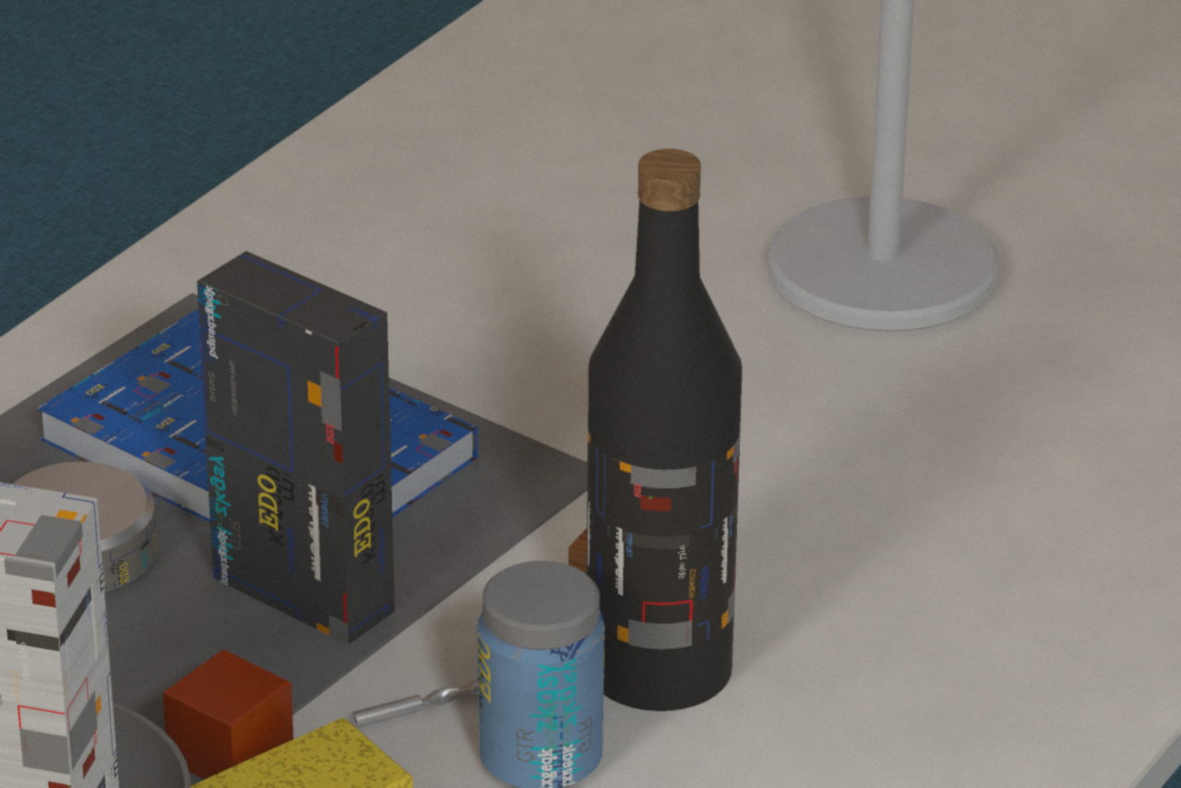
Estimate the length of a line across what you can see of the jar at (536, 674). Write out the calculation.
Actual size ≈ 6.1 cm
Edge pixels: (478, 674), (602, 674)
Size in the image = 602 - 478 = 124 px
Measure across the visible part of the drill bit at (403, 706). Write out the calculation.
Actual size ≈ 6.9 cm
Edge pixels: (352, 720), (477, 687)
Size in the image = sqrt((477 - 352)^2 + (720 - 687)^2) = 129 px
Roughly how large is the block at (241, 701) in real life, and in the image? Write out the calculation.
Actual size ≈ 6.6 cm
Edge pixels: (168, 735), (287, 681)
Size in the image = sqrt((287 - 168)^2 + (735 - 681)^2) = 131 px
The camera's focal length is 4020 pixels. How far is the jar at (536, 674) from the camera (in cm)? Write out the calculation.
Distance = focal length * actual size / size in the image = 4020 * 6.1 / 124 = 197.8 cm
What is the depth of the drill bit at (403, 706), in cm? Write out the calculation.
Distance = focal length * actual size / size in the image = 4020 * 6.9 / 129 = 215.0 cm
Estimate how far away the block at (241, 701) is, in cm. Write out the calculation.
Distance = focal length * actual size / size in the image = 4020 * 6.6 / 131 = 202.5 cm
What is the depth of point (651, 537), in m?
1.991
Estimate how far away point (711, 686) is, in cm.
205.6
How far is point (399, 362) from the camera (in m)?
2.321
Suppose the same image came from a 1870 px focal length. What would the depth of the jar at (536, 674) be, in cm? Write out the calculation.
Distance = focal length * actual size / size in the image = 1870 * 6.1 / 124 = 92.0 cm
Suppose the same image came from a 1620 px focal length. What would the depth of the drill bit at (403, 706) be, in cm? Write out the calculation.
Distance = focal length * actual size / size in the image = 1620 * 6.9 / 129 = 86.7 cm
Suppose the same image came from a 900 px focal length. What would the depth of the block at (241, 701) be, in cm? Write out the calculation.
Distance = focal length * actual size / size in the image = 900 * 6.6 / 131 = 45.3 cm
